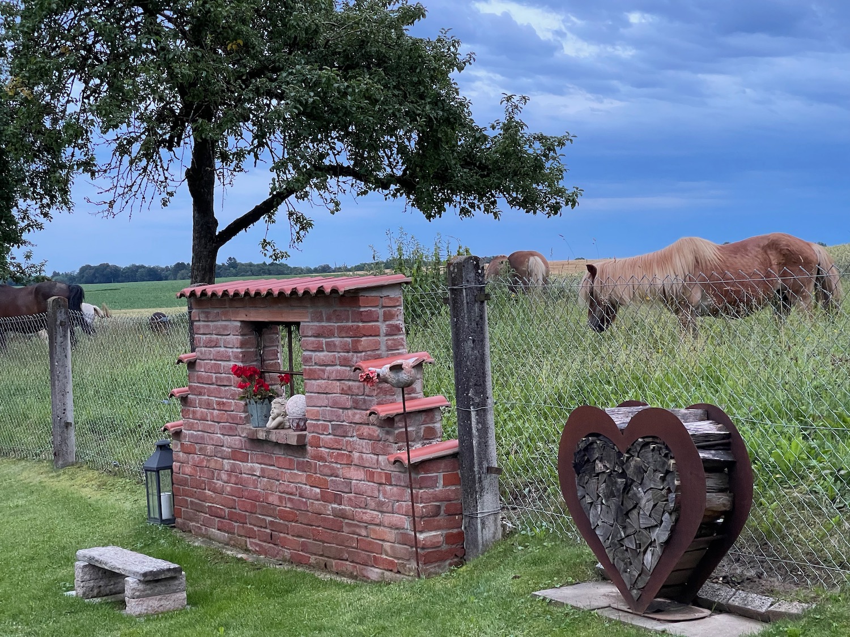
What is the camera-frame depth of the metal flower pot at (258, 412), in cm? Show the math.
Edges: (258, 399), (258, 427)
Physical size across the view ≈ 21.3 cm
Size in pixels = 427 - 399 = 28 px
Focal length ≈ 860 px
Distance from the camera = focal length * physical size / size in pixels = 860 * 21.3 / 28 = 654.2 cm
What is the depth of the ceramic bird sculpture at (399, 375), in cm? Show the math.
Edges: (379, 380), (421, 367)
Physical size across the view ≈ 26.6 cm
Size in pixels = sqrt((421 - 379)^2 + (380 - 367)^2) = 44 px
Distance from the camera = focal length * physical size / size in pixels = 860 * 26.6 / 44 = 519.9 cm
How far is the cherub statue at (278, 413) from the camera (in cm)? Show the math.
Edges: (278, 397), (278, 429)
Physical size across the view ≈ 23.8 cm
Size in pixels = 429 - 397 = 32 px
Distance from the camera = focal length * physical size / size in pixels = 860 * 23.8 / 32 = 639.6 cm
